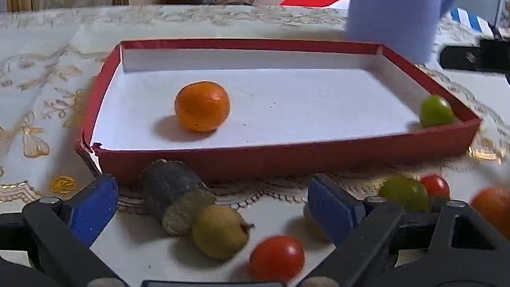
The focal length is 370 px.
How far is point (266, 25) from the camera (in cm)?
59.5
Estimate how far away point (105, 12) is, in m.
0.629
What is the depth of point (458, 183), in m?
0.235
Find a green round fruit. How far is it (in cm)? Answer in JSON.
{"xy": [405, 193], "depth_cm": 19.3}
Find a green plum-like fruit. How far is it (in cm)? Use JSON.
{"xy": [437, 110], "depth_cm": 28.7}
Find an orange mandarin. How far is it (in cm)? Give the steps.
Location: (203, 105)
Endpoints: (173, 107), (230, 107)
Apparent size = 230 - 173 = 57 px
True size ≈ 4.4 cm
Distance from the camera = focal length · true size / apparent size = 370 · 4.4 / 57 = 28.6 cm
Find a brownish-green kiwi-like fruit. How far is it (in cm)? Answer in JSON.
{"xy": [220, 231], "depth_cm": 17.5}
